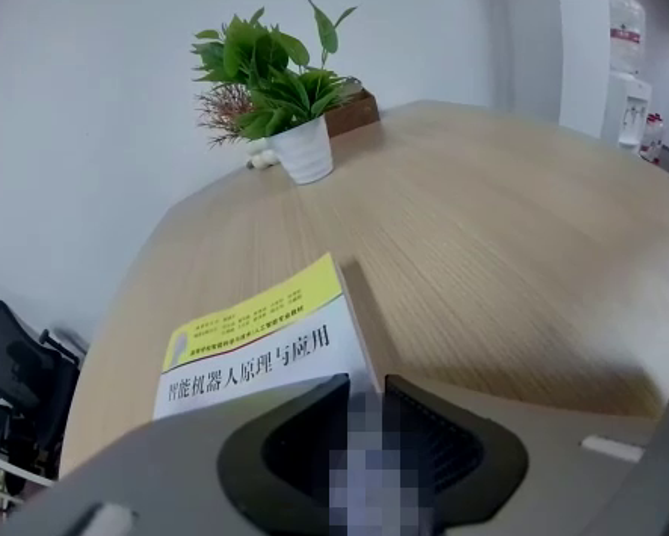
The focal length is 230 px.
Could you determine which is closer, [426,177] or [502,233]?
[502,233]

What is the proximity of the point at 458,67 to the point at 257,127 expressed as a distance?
86.4 centimetres

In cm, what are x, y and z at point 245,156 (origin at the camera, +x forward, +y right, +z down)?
(70.1, -30.3, -36.9)

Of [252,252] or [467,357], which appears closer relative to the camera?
[467,357]

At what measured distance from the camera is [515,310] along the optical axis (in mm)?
123

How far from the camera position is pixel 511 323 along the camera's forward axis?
0.391 ft

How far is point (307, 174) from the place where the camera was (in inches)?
14.77

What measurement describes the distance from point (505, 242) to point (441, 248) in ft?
0.187

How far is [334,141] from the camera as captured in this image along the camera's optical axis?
1.809 ft

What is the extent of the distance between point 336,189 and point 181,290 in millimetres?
265

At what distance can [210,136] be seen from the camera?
2.081 feet

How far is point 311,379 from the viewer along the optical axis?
13.7 cm

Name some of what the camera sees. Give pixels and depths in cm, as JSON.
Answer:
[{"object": "book", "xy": [260, 329], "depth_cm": 17.3}]

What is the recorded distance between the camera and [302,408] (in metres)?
0.072

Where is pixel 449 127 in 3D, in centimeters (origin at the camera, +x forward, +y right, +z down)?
(39.3, 23.4, -29.8)

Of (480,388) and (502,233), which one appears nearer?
(480,388)

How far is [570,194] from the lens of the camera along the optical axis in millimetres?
166

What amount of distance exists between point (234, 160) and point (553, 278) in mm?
846
